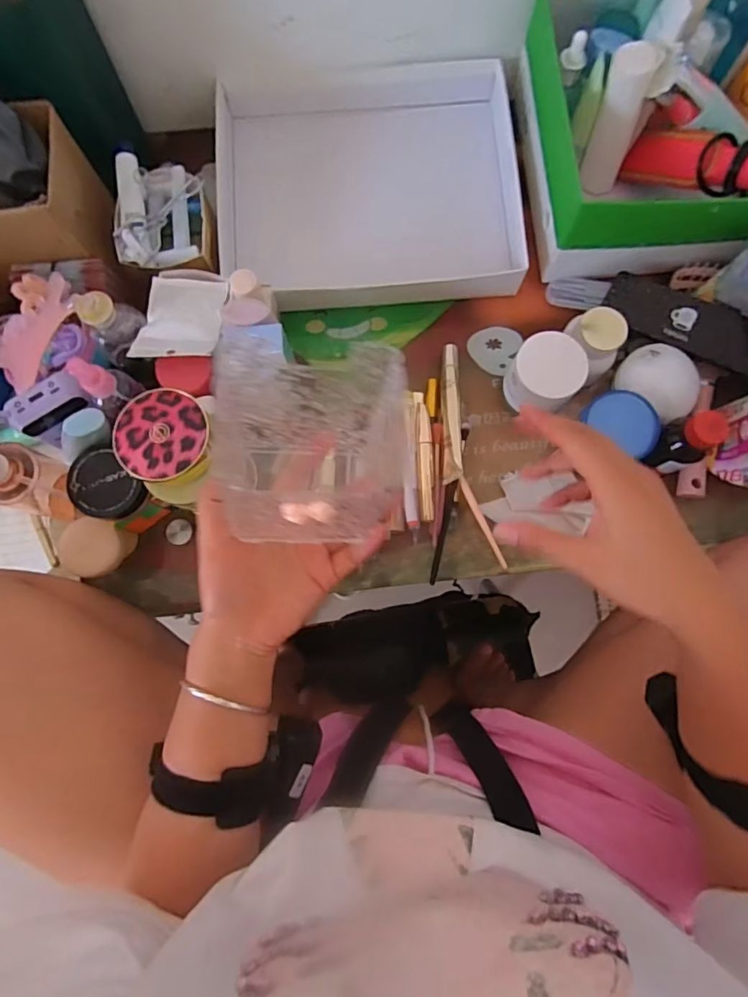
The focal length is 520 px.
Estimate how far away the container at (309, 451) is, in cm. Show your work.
Edge pixels: (247, 335), (247, 542)
Physical span ≈ 13.1 cm
Apparent span = 542 - 335 = 207 px
Distance from the camera = focal length × physical span / apparent span = 520 × 13.1 / 207 = 32.9 cm
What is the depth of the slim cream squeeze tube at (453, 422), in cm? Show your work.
Edge pixels: (450, 343), (453, 481)
Physical span ≈ 13.6 cm
Apparent span = √((453 - 450)² + (481 - 343)²) = 138 px
Distance from the camera = focal length × physical span / apparent span = 520 × 13.6 / 138 = 51.2 cm
